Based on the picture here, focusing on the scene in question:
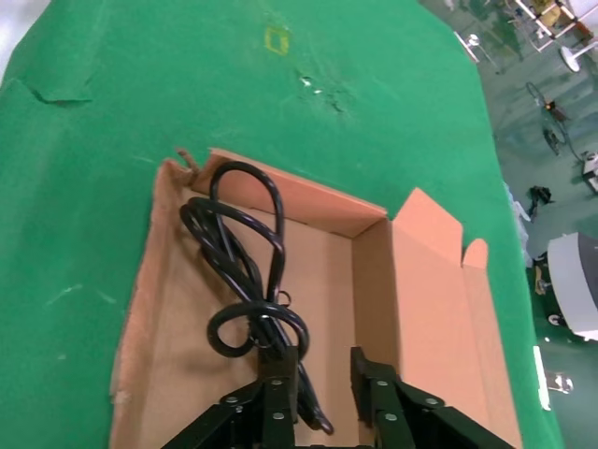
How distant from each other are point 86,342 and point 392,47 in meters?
0.57

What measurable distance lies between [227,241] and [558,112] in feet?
13.02

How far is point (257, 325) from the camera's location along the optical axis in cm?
24.3

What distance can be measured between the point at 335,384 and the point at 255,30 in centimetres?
38.7

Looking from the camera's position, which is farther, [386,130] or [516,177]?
[516,177]

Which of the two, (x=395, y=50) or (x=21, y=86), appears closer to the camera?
(x=21, y=86)

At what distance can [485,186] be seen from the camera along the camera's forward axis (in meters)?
0.57

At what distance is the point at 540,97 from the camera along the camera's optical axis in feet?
10.50

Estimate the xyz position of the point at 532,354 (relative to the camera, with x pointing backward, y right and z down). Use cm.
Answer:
(-46.7, 29.8, 16.5)

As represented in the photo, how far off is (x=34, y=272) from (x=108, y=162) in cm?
9.5

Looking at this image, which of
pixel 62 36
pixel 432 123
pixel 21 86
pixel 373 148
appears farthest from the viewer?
pixel 432 123

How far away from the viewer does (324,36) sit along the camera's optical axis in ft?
1.60

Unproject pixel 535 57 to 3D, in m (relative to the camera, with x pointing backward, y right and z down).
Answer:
(-3.565, 2.314, -1.665)

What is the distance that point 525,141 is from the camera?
2672mm

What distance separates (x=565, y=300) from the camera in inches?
70.13

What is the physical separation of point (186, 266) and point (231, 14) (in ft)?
0.98

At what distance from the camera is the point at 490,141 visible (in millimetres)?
638

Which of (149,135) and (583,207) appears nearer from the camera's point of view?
(149,135)

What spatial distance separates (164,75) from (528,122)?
10.634 feet

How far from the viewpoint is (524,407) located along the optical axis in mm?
427

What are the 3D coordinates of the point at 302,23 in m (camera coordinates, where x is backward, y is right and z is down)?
(-0.473, 0.002, -0.263)

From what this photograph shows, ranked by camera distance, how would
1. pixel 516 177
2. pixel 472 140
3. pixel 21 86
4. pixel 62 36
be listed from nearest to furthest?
pixel 21 86 → pixel 62 36 → pixel 472 140 → pixel 516 177

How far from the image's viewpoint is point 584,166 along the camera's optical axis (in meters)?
3.08
